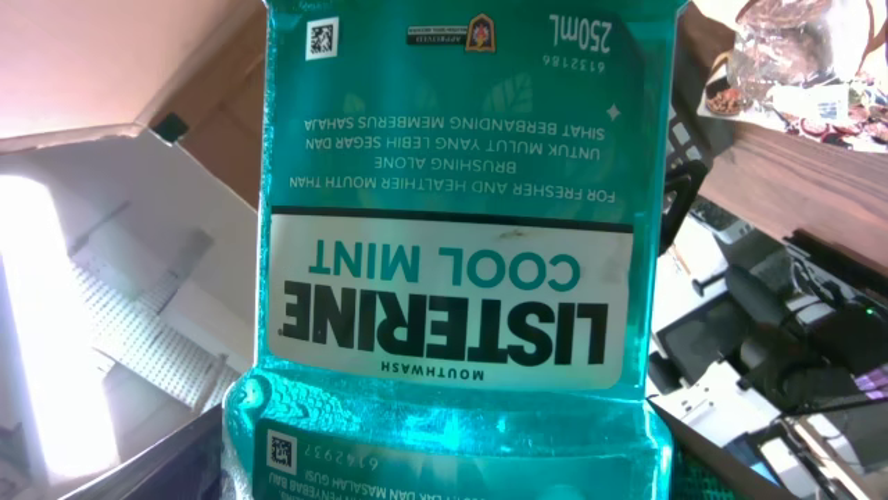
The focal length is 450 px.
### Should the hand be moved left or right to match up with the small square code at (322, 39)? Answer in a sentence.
With respect to the fingers, the small square code at (322, 39) is located on the left.

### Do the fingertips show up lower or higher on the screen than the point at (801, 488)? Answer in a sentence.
The fingertips are higher in the picture.

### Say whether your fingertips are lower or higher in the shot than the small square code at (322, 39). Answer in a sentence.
In the shot, the fingertips appear lower than the small square code at (322, 39).

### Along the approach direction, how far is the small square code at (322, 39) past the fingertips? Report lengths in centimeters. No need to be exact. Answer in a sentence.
The approach-axis offset between the TCP and the small square code at (322, 39) is 1 centimeter.

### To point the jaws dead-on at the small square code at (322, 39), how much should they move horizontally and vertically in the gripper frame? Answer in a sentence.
The in-plane displacement from the gripper axis to the small square code at (322, 39) amounts to 1.9 cm left and 7.2 cm up.

